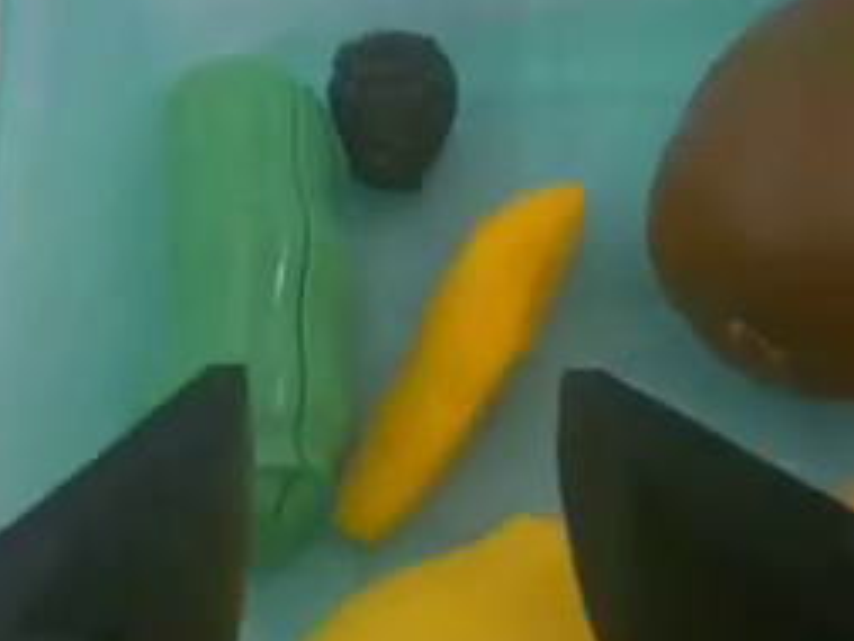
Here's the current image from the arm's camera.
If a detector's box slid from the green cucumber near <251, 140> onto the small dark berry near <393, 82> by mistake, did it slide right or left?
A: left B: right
B: right
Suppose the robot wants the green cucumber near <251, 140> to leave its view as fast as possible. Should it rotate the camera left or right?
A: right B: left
A: right
